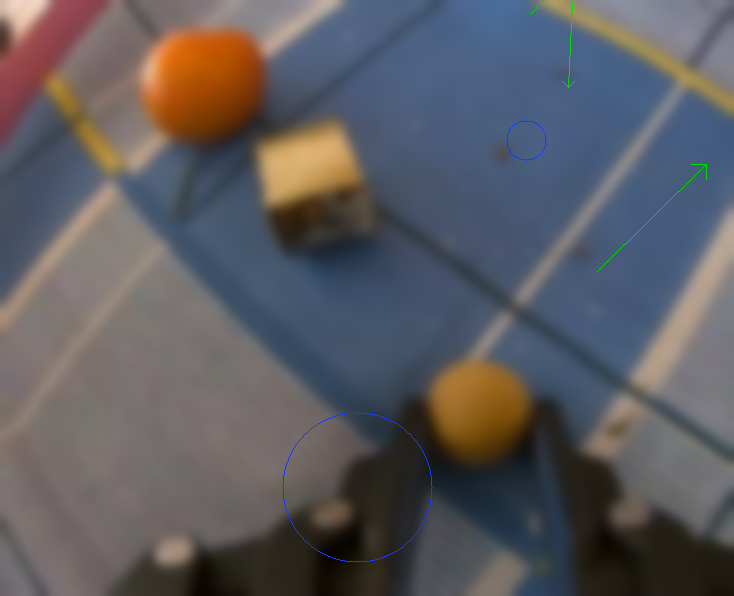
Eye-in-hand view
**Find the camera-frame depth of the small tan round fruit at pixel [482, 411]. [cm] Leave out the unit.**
10.6

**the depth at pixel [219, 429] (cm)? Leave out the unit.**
13.3

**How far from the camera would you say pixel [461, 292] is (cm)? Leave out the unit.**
13.6

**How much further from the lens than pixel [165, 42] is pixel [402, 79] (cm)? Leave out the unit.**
2.2

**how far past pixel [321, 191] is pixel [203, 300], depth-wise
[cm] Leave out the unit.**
2.7

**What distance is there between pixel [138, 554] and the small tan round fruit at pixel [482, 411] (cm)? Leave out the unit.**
10.4

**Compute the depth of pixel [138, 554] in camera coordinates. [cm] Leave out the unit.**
12.3

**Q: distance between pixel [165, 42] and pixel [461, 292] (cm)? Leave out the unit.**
12.2

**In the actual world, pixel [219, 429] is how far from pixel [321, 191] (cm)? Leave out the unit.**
6.7

